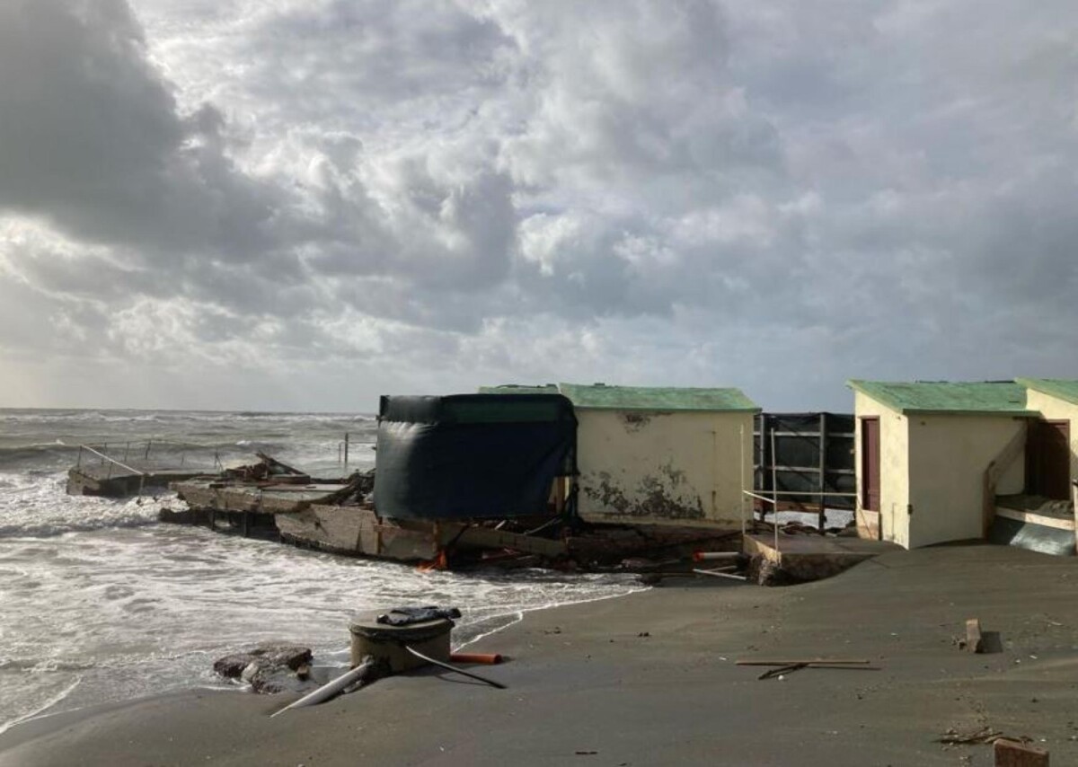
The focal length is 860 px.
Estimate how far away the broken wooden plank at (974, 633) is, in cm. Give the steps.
Edge pixels: (974, 618), (973, 653)
True span ≈ 30.6 cm
Span in the image = √((974 − 973)² + (653 − 618)²) = 35 px
Depth = focal length × true span / span in the image = 860 × 30.6 / 35 = 751.9 cm
